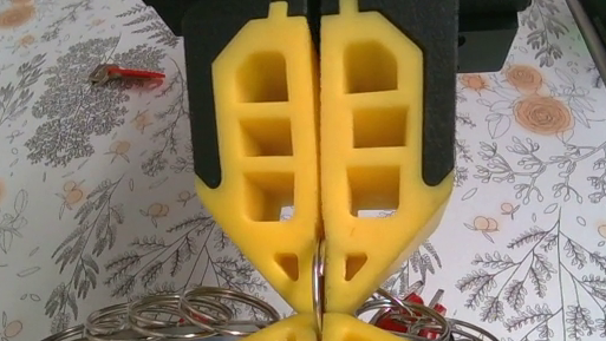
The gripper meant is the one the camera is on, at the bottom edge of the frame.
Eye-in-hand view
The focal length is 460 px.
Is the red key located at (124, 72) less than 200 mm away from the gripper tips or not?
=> no
